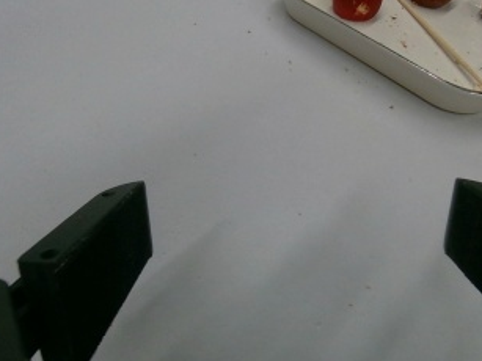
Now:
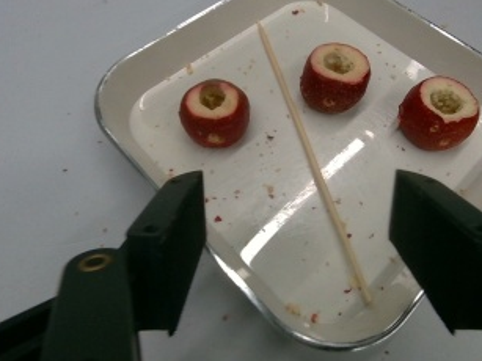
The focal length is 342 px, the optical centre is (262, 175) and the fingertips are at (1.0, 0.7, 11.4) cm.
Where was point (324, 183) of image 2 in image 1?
[440, 41]
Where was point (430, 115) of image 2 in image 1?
out of view
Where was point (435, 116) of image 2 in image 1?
out of view
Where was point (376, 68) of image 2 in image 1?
out of view
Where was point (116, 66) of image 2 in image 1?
out of view
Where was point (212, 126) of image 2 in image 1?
out of view
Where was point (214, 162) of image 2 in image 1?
[358, 28]
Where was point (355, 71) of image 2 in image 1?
out of view
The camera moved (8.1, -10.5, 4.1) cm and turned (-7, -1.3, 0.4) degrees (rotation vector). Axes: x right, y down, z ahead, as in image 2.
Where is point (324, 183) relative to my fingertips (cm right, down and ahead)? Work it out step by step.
Same point in image 1: (440, 41)
Lens distortion: small
Corrected for the turn = (440, 41) rotated by (7, 1.3, -0.4) degrees = (460, -13)
Parallax in y = -13 - 183 = -196 px
Pixels from centre = -13 - 175 = -188 px
Depth = (focal length * move down - pixels from centre * move ahead) / parallax = (342 * (-10.5) - (-188) * 4.1) / (-196) = (-3591 - (-770.8)) / (-196) = -2820.2 / (-196) = 14.4 cm
Right of the camera = (x - centre x) * depth / focal length = (324 - 262) * 14.4 / 342 = 2.6 cm
Down from the camera = (y - centre y) * depth / focal length = (183 - 175) * 14.4 / 342 = 0.3 cm
Offset = (right, down, depth) - fingertips = (2.6, 0.3, 14.4) - (1.0, 0.7, 11.4) = (1.6, -0.4, 3.0) cm
Between the fingers? no
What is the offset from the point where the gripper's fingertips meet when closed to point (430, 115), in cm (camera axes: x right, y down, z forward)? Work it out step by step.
Same point in image 1: out of view, so can't triangulate
Estimated depth: about 13.6 cm
Right of the camera = (x - centre x) * depth / focal length = (430 - 262) * 13.6 / 342 = 6.7 cm
Down from the camera = (y - centre y) * depth / focal length = (115 - 175) * 13.6 / 342 = -2.4 cm
Offset = (right, down, depth) - fingertips = (6.7, -2.4, 13.6) - (1.0, 0.7, 11.4) = (5.7, -3.1, 2.2) cm
Between the fingers? no
